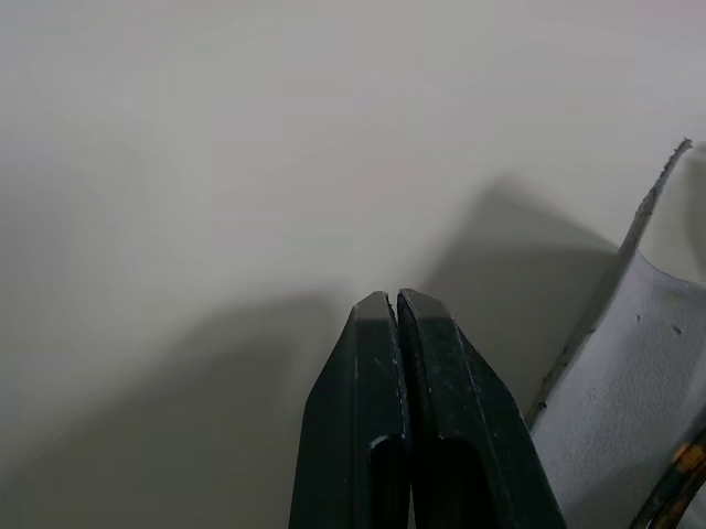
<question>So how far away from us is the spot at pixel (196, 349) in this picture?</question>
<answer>~10cm</answer>
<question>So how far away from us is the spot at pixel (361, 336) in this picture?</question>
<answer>~7cm</answer>
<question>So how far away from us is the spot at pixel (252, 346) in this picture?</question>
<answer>~11cm</answer>
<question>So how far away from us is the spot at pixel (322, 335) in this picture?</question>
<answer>~11cm</answer>
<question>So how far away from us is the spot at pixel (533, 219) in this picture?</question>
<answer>~14cm</answer>
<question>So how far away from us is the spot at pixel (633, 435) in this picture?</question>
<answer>~10cm</answer>
